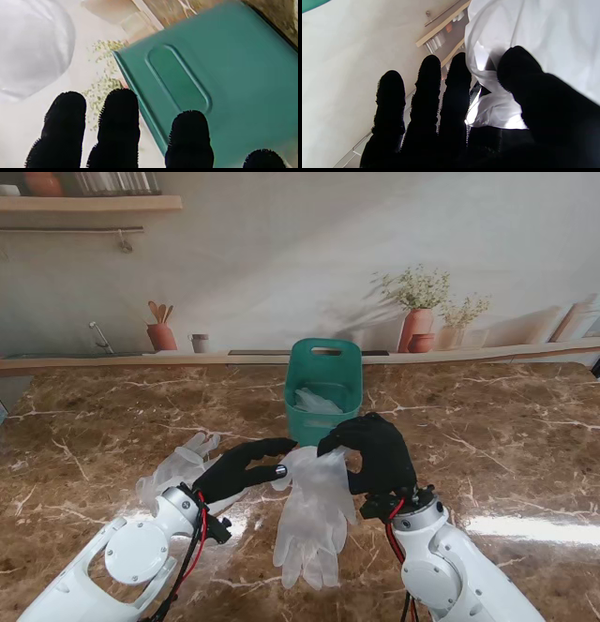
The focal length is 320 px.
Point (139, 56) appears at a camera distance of 0.31 meters.
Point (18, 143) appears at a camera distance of 0.76 meters.
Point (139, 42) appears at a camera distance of 0.33 meters.
